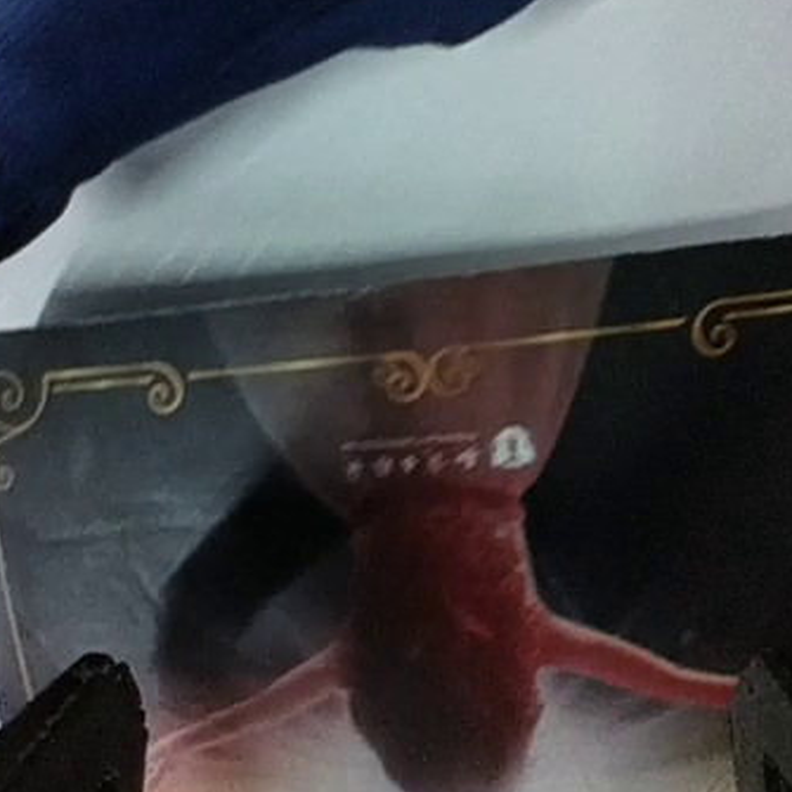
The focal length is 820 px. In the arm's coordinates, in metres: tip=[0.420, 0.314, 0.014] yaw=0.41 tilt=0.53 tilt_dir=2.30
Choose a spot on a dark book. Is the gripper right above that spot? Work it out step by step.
Dark book: at (485, 528)
Where the gripper would land: (468, 679)
Gap right in the image ≈ 0.002 m
Gap up in the image ≈ 0.021 m
Image right, in the arm's axes = (cos(yaw), sin(yaw)) = (cos(0.41), sin(0.41)) = (0.917, 0.399)
Image up, in the arm's axes = (-sin(yaw), cos(yaw)) = (-0.399, 0.917)
Move = gap right × image right + gap up × image up = 0.002 × (0.917, 0.399) + 0.021 × (-0.399, 0.917) = (-0.007, 0.020) m
New position = tip + move = (0.420, 0.314) + (-0.007, 0.020) = (0.413, 0.334) m
Length of the move = √((-0.007)² + 0.020²) = 0.021 m
Lined up (within 0.02 m)? 0.021 ≥ 0.02, so no
